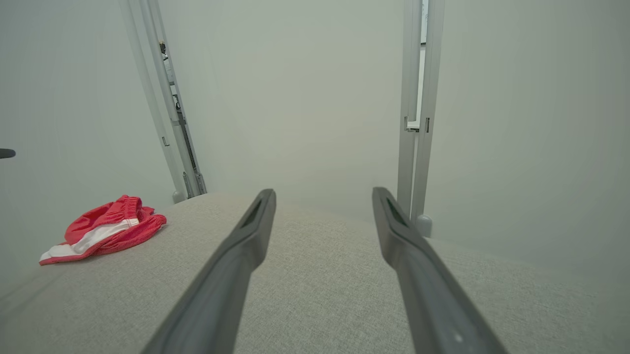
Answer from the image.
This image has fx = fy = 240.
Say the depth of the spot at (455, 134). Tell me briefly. Its depth is about 56.2 centimeters.
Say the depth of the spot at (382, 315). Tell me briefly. Its depth is about 24.6 centimeters.
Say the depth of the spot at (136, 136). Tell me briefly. Its depth is about 84.0 centimeters.
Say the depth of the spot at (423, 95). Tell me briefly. Its depth is about 57.6 centimeters.
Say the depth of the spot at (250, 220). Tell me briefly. Its depth is about 9.3 centimeters.
